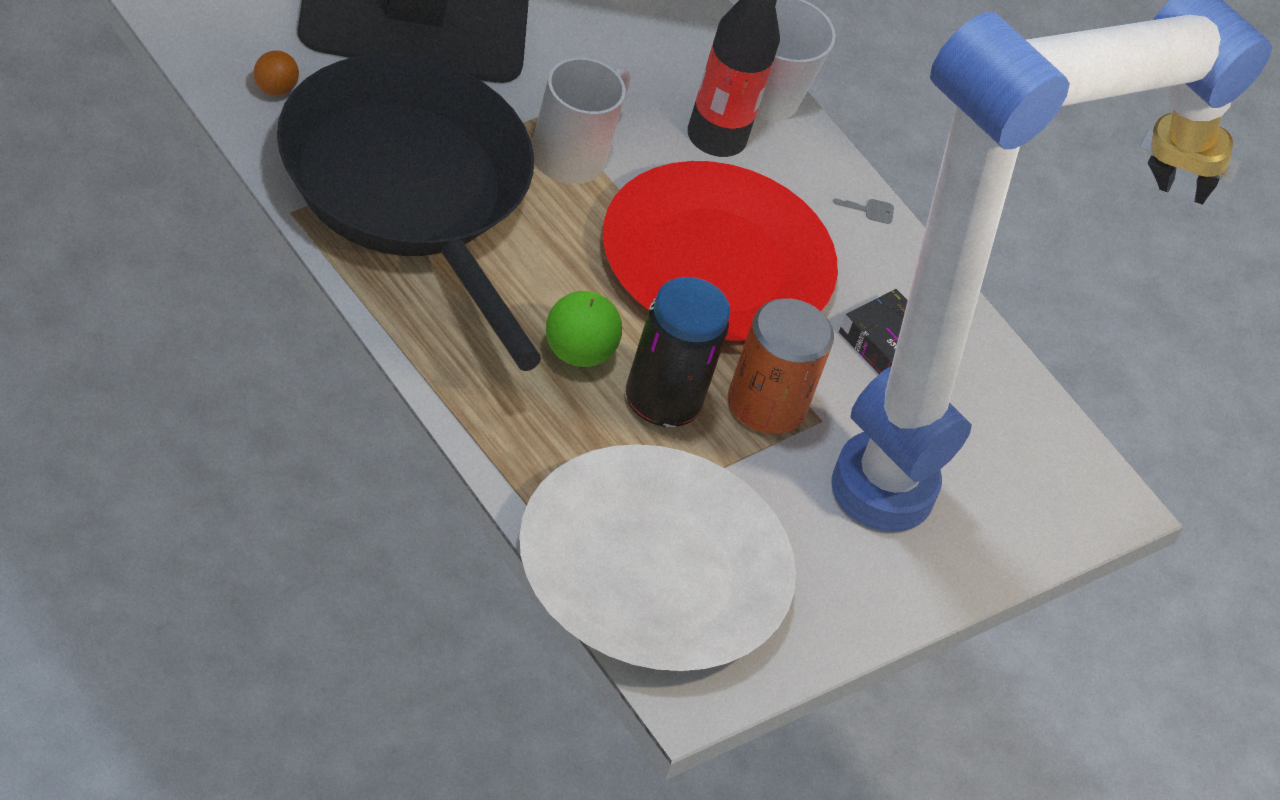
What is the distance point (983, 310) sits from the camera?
3.24 metres

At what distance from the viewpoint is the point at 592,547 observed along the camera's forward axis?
295.1 centimetres

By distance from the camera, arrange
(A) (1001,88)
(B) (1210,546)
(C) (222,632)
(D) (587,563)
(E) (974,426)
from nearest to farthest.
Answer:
(A) (1001,88) < (D) (587,563) < (E) (974,426) < (C) (222,632) < (B) (1210,546)

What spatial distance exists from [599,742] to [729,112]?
84.3 centimetres

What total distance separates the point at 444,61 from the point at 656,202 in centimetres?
25.6

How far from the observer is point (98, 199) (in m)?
4.13

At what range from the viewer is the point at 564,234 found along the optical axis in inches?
125.49

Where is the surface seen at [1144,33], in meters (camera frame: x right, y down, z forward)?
(0.405, -0.294, 2.744)

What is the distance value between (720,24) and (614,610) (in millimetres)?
616

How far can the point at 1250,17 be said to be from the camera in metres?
4.78

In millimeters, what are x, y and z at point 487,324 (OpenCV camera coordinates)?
(-138, -68, 3097)

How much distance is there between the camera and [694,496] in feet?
9.85

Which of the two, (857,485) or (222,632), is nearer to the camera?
(857,485)

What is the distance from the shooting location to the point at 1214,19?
2835mm

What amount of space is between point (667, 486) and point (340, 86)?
52.5 cm

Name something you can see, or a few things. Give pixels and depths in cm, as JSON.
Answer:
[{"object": "can", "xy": [780, 366], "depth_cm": 300.6}]

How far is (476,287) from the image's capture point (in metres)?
3.05

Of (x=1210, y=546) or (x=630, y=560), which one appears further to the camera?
(x=1210, y=546)
